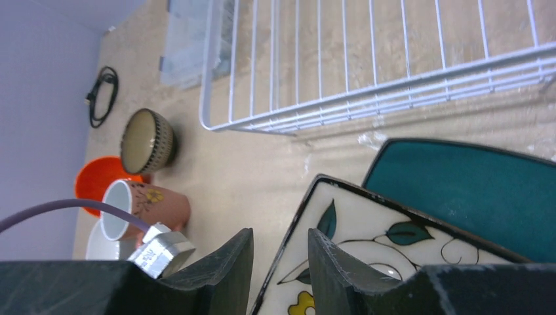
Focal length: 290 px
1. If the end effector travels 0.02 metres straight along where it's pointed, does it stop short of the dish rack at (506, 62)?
Yes.
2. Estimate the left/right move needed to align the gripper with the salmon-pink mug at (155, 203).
0.171 metres left.
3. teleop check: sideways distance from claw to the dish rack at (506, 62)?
0.119 metres right.
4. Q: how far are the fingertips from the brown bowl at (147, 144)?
0.373 metres.
